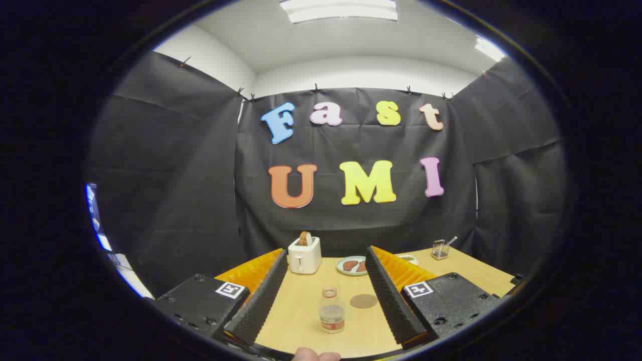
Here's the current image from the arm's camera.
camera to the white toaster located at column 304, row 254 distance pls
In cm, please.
Looks like 65.9 cm.
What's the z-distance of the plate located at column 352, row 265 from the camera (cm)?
Depth: 72.1 cm.
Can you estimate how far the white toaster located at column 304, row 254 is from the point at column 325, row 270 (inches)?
~7.3 in
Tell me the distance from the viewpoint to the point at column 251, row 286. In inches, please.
Estimated at 3.0 in.
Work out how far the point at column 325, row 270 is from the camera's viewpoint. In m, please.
Estimated at 0.721 m.
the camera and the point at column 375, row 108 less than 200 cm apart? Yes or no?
yes
